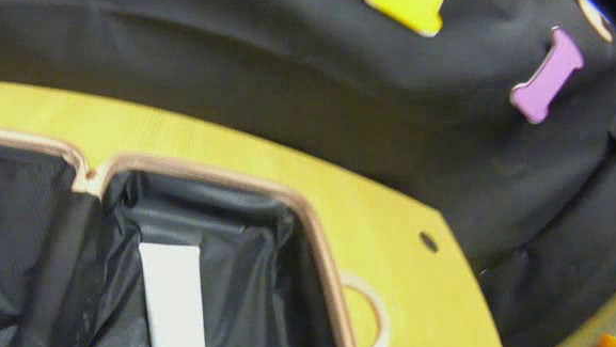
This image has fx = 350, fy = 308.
Give me the range from the camera to the point at 15,148. Answer in mm. Leave out the unit.
Answer:
236
Camera distance of the point at 42,111? Answer in mm. Leave out the unit.
Answer:
389
Determine whether the point at 112,342 is positioned farther from the camera than the point at 142,274. Yes or no?
Answer:
No.
What is the distance between the camera and the point at 383,133? Answer in mm. Leave out the unit.
Answer:
657
what is distance of the point at 172,1 to the camera
Answer in mm. Leave out the unit.
Answer:
424
The point at 29,186 is less than 400 mm from camera, true? Yes or no?
Answer:
Yes.
